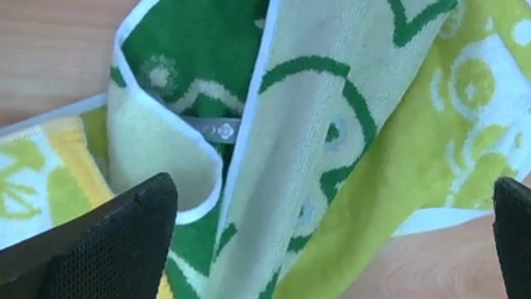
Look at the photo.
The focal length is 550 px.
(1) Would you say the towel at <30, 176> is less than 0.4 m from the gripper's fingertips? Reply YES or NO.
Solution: YES
